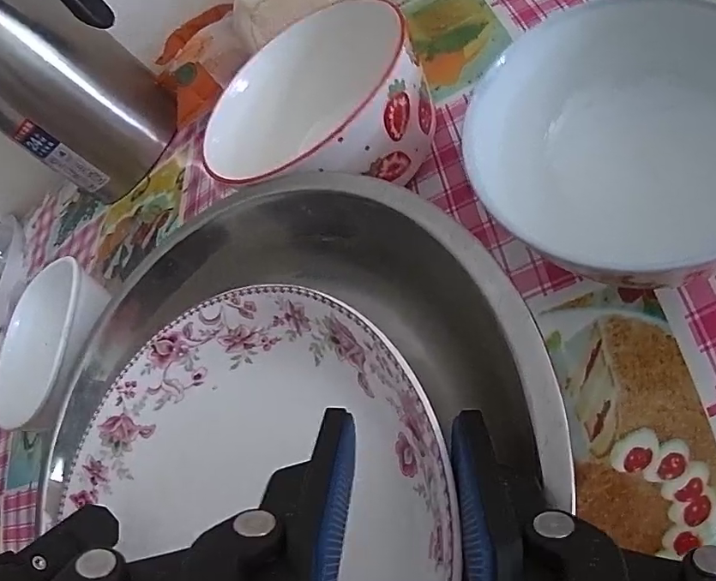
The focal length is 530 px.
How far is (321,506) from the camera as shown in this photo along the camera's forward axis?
8.7 cm

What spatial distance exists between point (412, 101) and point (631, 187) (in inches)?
3.81

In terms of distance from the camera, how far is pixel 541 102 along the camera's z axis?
6.86 inches

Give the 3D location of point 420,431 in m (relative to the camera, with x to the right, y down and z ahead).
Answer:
(0.016, 0.036, 0.130)

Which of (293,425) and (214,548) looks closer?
(214,548)

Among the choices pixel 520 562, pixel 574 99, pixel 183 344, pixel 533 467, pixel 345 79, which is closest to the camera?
pixel 520 562

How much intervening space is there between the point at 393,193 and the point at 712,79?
0.12 meters

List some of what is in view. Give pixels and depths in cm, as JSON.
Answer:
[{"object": "pale blue bowl", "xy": [645, 136], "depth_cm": 15.8}]

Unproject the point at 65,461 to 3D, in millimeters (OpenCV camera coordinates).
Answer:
(-142, 82, 217)

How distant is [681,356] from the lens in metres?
0.15

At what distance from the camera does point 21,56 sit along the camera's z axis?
326mm

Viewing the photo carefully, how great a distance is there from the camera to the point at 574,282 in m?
0.18

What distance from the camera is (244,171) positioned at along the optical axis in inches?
9.44

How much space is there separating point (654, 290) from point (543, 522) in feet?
0.39

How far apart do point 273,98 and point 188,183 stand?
0.13m

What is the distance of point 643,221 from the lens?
0.488ft

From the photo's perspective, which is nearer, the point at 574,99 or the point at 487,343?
the point at 487,343

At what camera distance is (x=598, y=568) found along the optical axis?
63 mm
